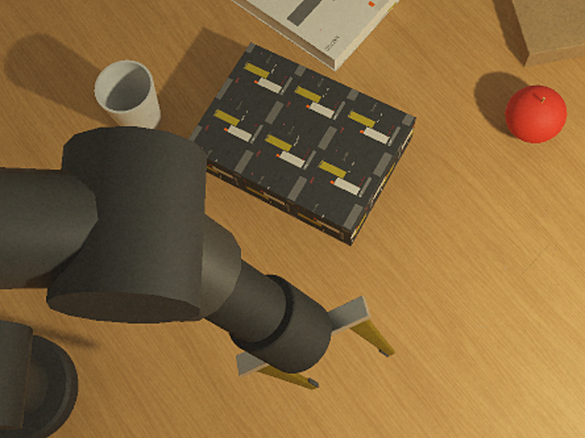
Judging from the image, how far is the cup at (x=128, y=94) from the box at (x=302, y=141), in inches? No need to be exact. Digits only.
9
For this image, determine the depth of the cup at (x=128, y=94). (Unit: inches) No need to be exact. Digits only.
38
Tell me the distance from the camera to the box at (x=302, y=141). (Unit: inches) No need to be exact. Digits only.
36
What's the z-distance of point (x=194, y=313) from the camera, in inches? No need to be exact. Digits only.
19
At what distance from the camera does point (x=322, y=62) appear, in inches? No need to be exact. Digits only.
40
